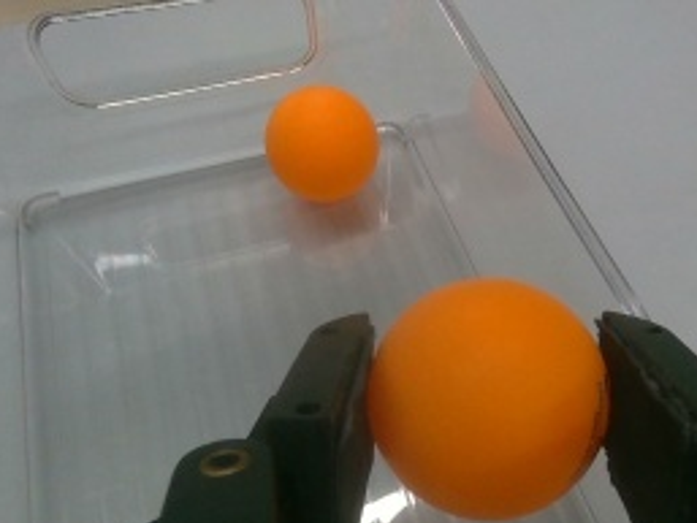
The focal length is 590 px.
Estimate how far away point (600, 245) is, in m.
0.226
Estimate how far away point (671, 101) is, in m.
0.272
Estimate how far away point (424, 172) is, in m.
0.241
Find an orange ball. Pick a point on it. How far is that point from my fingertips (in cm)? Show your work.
Where the fingertips would meet: pixel (478, 364), depth ≈ 11.4 cm
Orange ball: pixel (321, 142), depth ≈ 19.5 cm
Ahead = object depth - fingertip depth = 19.5 - 11.4 = 8.1 cm
Right of the fingertips ≈ -4.5 cm
Down from the fingertips ≈ -6.8 cm
Distance = √(ahead² + right² + down²) = √(8.1² + (-4.5)² + (-6.8)²) = 11.5 cm
